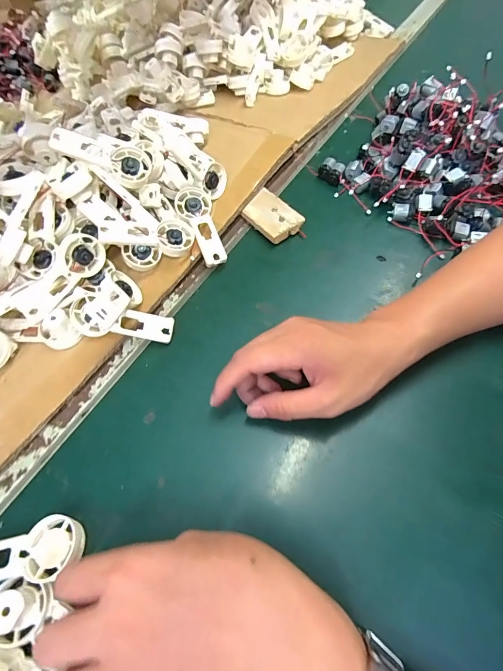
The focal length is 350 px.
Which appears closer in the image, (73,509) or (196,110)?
(73,509)

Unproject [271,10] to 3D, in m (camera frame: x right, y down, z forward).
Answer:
(0.030, -0.497, 0.543)

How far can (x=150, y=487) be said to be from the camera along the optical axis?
0.914 ft

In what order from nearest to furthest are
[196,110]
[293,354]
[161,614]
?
[161,614] → [293,354] → [196,110]

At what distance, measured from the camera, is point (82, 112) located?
1.542ft

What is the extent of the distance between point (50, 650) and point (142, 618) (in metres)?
0.055

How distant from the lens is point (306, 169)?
0.466m

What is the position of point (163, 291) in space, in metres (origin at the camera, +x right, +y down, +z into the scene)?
(-0.094, -0.047, 0.377)

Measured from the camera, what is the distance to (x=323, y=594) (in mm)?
196

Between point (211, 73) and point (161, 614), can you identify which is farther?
point (211, 73)

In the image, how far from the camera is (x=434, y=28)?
643 millimetres

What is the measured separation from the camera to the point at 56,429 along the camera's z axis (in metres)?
0.311

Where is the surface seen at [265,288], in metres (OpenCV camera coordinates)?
(0.015, -0.051, 0.382)

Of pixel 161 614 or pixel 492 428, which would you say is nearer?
pixel 161 614

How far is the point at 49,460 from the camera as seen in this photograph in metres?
0.297

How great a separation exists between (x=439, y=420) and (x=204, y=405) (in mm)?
202

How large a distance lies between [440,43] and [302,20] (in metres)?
0.296

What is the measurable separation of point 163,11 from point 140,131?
0.918 ft

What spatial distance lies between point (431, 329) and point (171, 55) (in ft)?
1.738

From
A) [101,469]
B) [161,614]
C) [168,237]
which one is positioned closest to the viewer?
[161,614]

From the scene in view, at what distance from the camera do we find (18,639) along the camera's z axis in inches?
8.98

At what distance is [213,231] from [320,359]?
0.205m

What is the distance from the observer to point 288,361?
0.264 m
